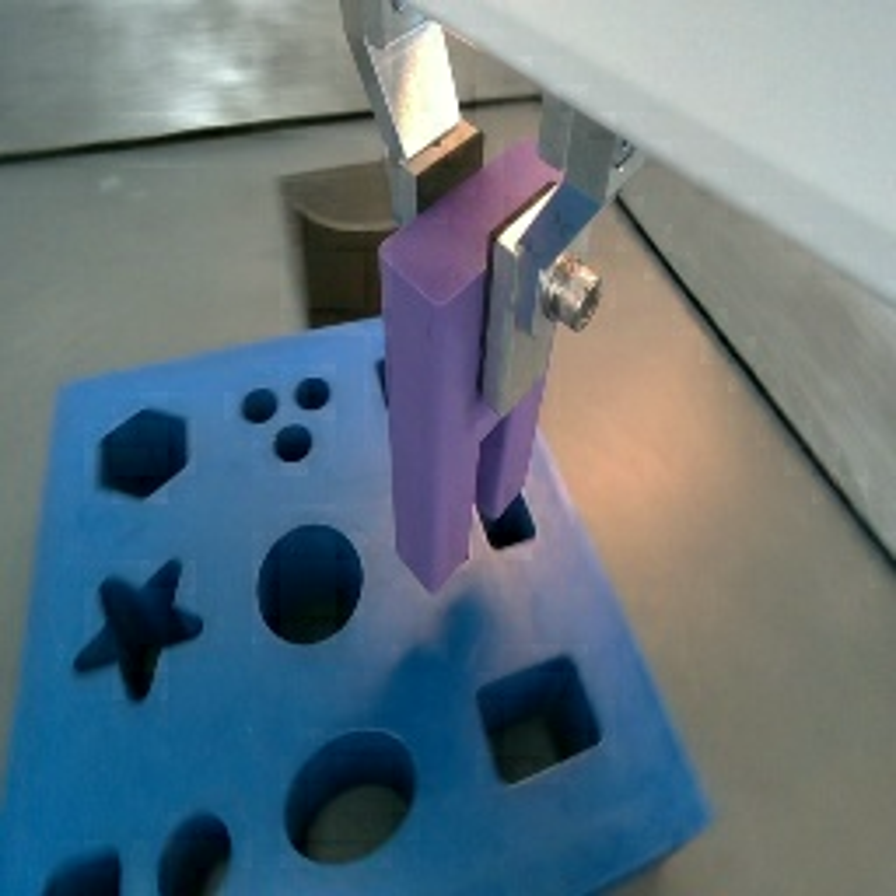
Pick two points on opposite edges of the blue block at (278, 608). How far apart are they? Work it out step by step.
Actual size: about 23.3 cm
Opposite edges: (33, 608), (617, 608)
Size in the image = 617 - 33 = 584 px
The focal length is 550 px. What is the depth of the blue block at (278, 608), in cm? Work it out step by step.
Depth = focal length * actual size / size in the image = 550 * 23.3 / 584 = 21.9 cm
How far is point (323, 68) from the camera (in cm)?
50.9
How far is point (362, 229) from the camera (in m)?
0.340
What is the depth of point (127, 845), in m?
0.174
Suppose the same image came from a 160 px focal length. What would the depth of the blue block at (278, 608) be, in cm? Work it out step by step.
Depth = focal length * actual size / size in the image = 160 * 23.3 / 584 = 6.4 cm
